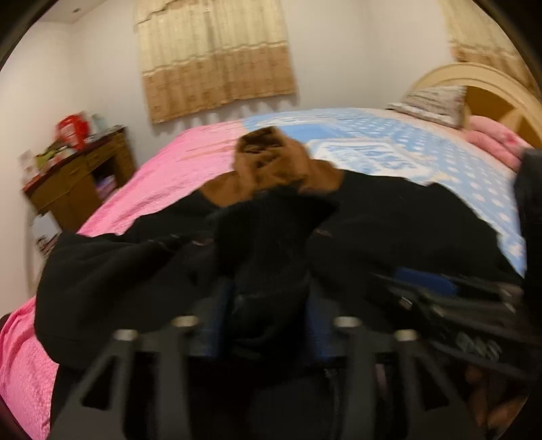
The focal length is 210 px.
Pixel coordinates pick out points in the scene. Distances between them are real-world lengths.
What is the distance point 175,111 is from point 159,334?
201.1 cm

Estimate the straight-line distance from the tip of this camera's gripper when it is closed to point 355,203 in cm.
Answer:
17.4

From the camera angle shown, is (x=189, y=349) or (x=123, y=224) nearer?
(x=189, y=349)

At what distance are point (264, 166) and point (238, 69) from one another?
1704mm

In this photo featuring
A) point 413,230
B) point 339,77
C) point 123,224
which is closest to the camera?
point 413,230

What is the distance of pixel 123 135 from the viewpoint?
1469mm

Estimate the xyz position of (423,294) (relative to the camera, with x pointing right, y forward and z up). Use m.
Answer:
(0.082, 0.080, -0.033)

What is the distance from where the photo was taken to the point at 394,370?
0.053m

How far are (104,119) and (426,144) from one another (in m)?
2.510

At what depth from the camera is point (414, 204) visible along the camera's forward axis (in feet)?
0.714

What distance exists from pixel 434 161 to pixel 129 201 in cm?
72.9

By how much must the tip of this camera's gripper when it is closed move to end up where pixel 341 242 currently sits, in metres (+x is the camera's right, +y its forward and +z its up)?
(0.072, 0.056, 0.024)

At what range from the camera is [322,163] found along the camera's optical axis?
318mm

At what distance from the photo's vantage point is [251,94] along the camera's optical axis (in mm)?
1555

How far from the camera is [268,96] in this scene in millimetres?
1629

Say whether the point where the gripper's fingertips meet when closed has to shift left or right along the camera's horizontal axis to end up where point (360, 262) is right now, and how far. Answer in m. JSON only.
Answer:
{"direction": "right", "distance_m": 0.084}

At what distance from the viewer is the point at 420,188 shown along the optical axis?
24.3 cm

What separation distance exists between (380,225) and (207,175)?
1.126ft

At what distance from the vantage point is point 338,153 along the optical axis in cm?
43.8

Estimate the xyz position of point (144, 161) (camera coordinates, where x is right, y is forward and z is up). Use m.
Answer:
(-1.243, 1.802, 0.722)

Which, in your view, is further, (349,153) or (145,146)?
(145,146)

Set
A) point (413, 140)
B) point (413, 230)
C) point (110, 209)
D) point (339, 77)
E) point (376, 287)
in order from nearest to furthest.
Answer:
1. point (376, 287)
2. point (413, 230)
3. point (110, 209)
4. point (413, 140)
5. point (339, 77)

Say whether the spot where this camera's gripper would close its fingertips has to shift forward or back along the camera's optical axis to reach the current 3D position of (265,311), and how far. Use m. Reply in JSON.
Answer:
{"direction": "back", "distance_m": 0.034}

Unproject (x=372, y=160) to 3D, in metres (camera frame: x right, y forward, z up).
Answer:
(0.232, 0.390, 0.153)

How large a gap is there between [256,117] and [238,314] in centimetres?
115.2

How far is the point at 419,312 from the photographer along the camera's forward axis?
7.5 centimetres

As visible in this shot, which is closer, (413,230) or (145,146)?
(413,230)
